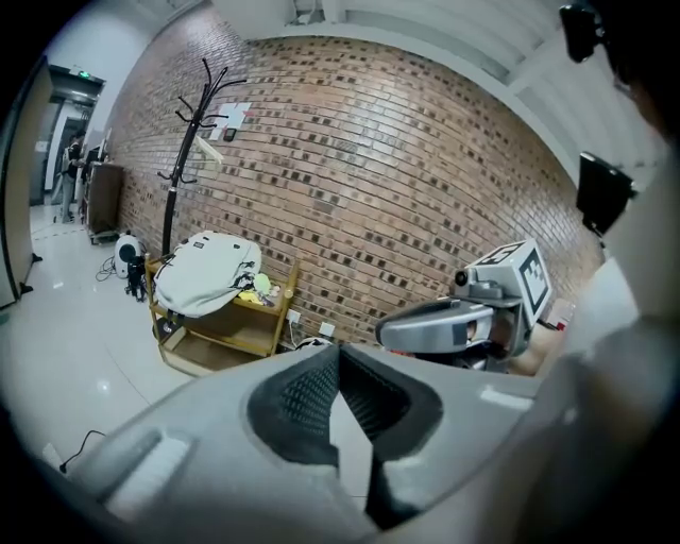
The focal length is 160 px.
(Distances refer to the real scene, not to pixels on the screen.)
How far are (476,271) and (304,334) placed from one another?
1.091 metres

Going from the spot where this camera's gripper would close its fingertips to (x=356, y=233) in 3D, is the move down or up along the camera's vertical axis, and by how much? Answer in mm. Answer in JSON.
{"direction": "up", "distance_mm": 256}

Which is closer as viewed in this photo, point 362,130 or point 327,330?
point 362,130

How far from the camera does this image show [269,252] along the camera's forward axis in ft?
3.084

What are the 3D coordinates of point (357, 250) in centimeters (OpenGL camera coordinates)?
(10.2, 11.0, -88.8)

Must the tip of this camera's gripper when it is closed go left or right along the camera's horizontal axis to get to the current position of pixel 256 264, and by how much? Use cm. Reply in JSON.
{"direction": "left", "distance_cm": 39.7}

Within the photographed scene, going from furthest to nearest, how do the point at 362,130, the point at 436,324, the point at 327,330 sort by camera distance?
the point at 327,330 → the point at 362,130 → the point at 436,324

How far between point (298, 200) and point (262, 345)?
778mm

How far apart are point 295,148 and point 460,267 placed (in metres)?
1.213

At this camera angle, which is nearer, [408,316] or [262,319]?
[408,316]

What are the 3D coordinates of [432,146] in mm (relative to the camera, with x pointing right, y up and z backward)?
(534, 707, -700)

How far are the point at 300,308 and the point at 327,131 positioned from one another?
109.2 centimetres

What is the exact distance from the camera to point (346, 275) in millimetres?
929

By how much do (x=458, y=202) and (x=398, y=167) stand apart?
403 millimetres

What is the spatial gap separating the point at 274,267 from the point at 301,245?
0.226 m

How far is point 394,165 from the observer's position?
29.72 inches

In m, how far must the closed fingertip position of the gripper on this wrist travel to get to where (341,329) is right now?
0.974

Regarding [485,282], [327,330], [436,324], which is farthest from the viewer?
[327,330]

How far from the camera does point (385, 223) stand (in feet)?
2.754

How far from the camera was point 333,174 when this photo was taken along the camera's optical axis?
799 mm

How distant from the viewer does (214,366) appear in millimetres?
733

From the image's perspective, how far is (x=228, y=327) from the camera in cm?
65.9

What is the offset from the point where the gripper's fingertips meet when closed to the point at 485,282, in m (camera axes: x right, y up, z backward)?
(0.149, 0.040, -0.027)

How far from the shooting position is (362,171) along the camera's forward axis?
2.563 ft

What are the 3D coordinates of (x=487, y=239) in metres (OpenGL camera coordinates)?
(0.936, 0.191, -0.792)

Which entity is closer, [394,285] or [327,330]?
[394,285]

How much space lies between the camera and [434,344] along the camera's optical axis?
112 mm
